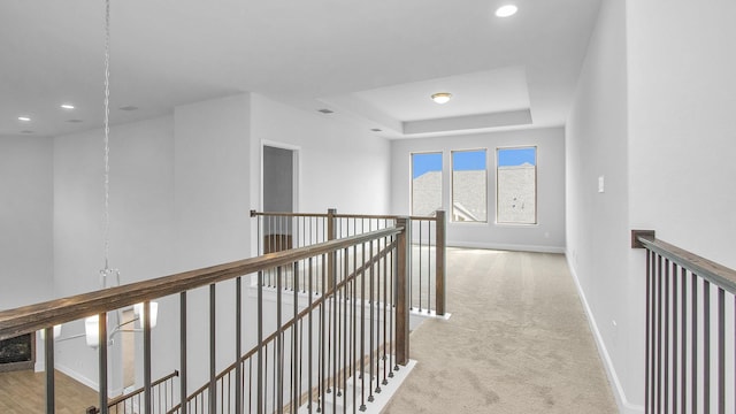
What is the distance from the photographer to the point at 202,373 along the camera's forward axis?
5332 mm

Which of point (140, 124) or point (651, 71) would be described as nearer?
point (651, 71)

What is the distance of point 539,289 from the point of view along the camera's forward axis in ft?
15.3

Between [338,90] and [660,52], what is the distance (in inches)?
144

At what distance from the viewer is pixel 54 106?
5.61 meters

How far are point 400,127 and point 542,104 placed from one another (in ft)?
10.9

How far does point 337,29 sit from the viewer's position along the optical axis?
3.13 metres

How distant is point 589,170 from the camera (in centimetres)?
329

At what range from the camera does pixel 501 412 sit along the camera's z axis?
208cm

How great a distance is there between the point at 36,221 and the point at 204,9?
8.45 metres

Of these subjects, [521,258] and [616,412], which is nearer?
[616,412]

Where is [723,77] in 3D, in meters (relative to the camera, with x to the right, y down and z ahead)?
(1.76, -0.64, 1.80)

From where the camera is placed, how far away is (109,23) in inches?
118

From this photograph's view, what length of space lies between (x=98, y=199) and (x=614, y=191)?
29.0 ft

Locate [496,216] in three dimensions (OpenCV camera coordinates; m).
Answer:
(2.81, 0.21, 7.96)

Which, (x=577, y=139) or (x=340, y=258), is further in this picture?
(x=340, y=258)

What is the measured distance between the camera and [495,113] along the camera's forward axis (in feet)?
23.8

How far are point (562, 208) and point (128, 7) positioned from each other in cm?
750

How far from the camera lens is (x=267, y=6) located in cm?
277

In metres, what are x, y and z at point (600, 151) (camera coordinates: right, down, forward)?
(1.70, -0.41, 2.66)

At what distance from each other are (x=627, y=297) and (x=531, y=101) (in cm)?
407

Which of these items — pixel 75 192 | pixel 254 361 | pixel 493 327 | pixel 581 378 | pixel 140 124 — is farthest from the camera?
pixel 75 192

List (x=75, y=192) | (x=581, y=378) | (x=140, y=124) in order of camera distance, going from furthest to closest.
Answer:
(x=75, y=192) → (x=140, y=124) → (x=581, y=378)
